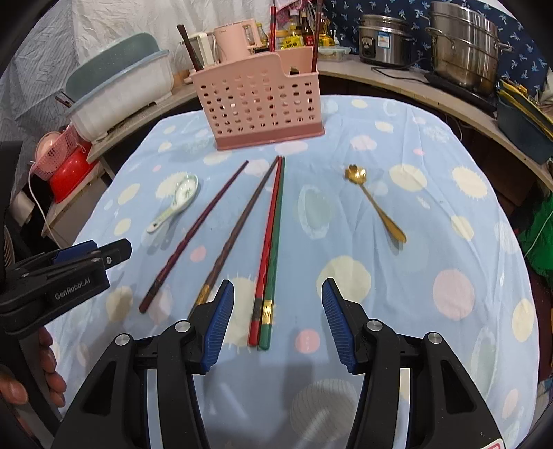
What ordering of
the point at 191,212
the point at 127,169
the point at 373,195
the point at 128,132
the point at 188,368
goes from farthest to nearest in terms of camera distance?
the point at 128,132 → the point at 127,169 → the point at 191,212 → the point at 373,195 → the point at 188,368

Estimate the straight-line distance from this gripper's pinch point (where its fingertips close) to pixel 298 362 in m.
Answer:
0.061

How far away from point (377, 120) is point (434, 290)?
31.6cm

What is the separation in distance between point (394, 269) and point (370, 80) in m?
0.602

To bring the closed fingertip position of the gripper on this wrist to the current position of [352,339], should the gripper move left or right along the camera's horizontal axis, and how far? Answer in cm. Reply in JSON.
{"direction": "right", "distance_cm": 2.7}

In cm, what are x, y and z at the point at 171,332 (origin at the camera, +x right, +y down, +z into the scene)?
(-4.2, 3.9, 7.0)

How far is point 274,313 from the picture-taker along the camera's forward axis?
0.537 ft

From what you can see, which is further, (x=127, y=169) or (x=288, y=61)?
(x=127, y=169)

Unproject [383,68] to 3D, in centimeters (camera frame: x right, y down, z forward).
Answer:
(42.9, -66.5, 59.6)

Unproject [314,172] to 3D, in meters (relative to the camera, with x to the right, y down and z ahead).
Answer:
(0.046, -0.076, 0.259)

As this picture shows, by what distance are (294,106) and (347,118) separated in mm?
122

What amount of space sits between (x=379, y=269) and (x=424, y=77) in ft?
3.020

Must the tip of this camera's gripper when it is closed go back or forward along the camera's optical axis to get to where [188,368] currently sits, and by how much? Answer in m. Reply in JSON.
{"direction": "back", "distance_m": 0.069}

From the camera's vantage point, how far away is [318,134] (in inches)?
12.29

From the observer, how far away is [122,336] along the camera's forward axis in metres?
0.062

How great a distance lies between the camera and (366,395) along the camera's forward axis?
0.149 ft

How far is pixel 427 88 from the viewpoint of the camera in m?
0.440

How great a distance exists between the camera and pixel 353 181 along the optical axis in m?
0.235

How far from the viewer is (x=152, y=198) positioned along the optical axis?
0.957ft

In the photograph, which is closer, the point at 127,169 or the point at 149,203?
the point at 149,203

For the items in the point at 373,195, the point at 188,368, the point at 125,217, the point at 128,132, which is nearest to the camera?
the point at 188,368

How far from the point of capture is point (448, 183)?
207mm

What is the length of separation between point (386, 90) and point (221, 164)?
1.789ft

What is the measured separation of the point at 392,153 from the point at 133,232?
0.384 m

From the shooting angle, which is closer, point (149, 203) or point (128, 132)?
point (149, 203)

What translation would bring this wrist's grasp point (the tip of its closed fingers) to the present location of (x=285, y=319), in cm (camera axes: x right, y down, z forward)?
(0.5, 3.3, 3.0)

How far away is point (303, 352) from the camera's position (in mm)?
141
